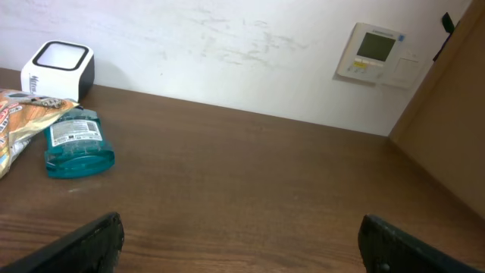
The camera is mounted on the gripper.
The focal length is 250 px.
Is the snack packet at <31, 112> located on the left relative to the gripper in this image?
Yes
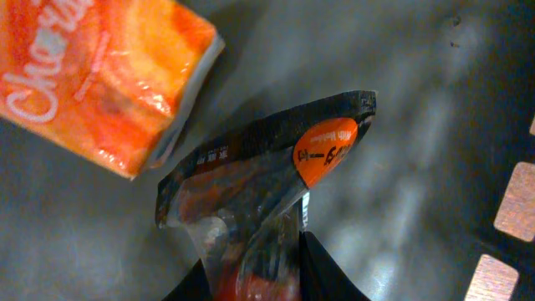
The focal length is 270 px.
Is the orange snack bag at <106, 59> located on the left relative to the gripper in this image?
Yes
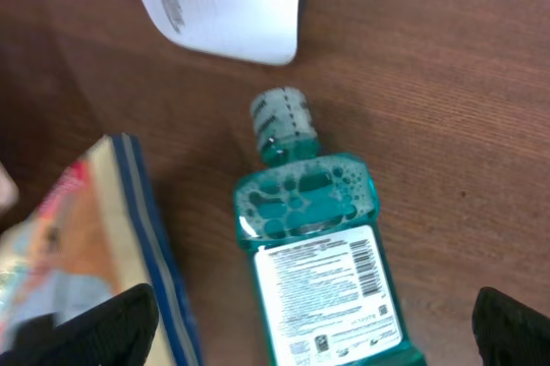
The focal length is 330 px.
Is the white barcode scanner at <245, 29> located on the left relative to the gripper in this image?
Yes
